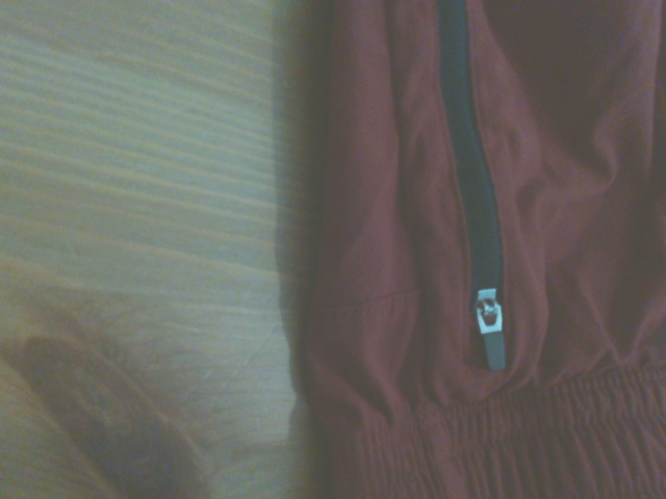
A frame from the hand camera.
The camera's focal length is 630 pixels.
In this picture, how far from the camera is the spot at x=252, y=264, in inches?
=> Approximately 6.1 in.
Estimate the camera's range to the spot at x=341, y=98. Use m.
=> Somewhere near 0.159 m.
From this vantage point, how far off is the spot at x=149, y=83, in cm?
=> Close to 14.3 cm.
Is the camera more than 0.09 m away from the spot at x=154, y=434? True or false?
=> True.
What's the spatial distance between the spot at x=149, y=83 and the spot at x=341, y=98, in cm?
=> That's roughly 4.7 cm.
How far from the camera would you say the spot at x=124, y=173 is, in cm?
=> Roughly 13.9 cm.
